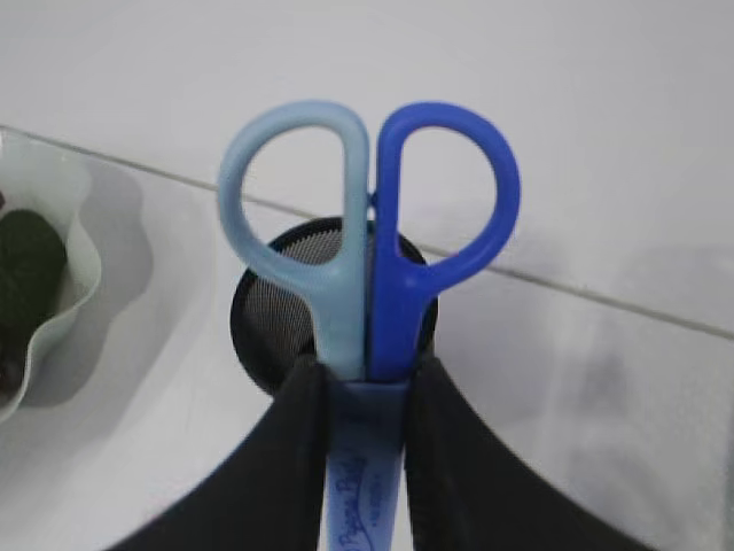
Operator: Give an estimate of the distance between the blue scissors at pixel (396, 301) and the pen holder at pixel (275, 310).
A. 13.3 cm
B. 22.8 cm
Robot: A
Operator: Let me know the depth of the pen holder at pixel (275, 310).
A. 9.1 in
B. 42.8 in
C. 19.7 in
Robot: A
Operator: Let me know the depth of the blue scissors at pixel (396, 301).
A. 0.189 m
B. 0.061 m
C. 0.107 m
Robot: C
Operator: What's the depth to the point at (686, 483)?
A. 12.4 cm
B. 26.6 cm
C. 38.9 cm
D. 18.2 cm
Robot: B
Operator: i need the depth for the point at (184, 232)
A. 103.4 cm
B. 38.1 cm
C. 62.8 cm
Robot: B
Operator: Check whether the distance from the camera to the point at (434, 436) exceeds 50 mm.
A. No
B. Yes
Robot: B
